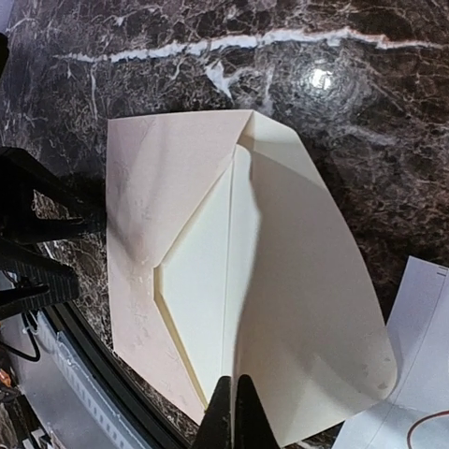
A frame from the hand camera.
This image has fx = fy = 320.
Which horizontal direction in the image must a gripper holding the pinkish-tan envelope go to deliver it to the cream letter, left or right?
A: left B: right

B: right

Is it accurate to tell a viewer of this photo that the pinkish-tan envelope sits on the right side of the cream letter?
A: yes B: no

B: no

